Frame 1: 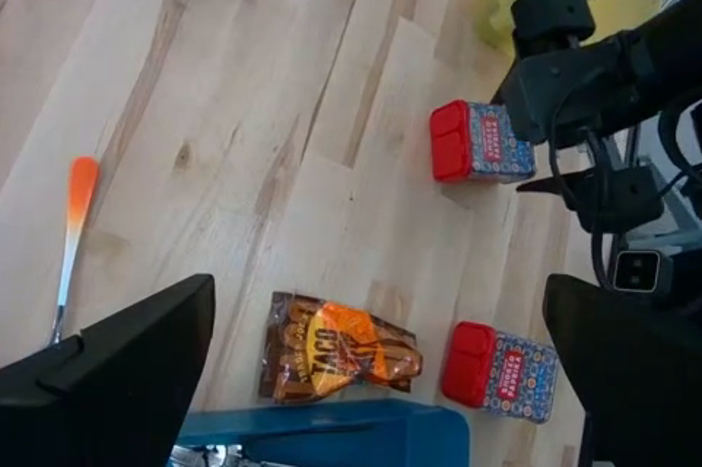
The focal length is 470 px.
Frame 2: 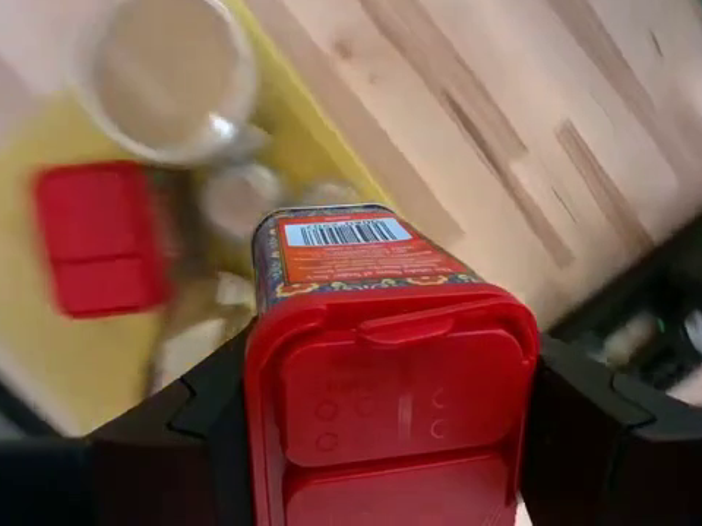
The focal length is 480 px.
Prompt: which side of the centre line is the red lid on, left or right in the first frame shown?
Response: right

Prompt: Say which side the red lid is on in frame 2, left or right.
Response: left

